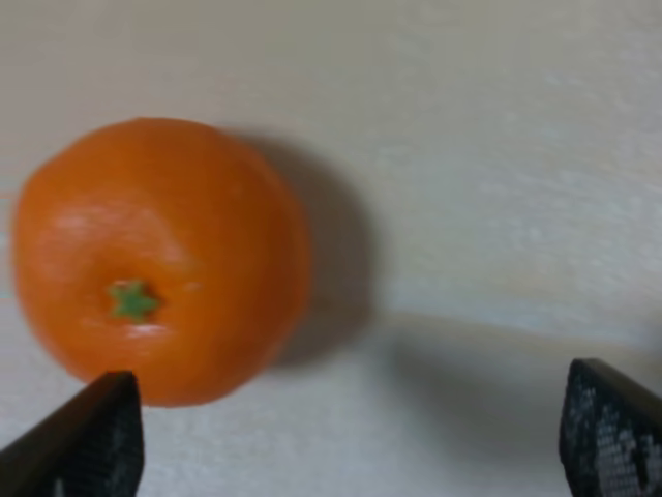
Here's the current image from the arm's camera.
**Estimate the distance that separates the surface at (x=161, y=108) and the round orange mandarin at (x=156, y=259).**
66 mm

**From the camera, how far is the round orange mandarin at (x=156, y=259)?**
142 mm

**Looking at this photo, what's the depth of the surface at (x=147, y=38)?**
185 mm

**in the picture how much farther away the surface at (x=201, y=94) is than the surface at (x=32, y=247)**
44 mm

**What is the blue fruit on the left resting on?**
The fruit is orange, not blue; it's on a pale surface.

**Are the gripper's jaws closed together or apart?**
The gripper's jaws are apart.

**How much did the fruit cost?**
The photo can't show what the fruit cost.

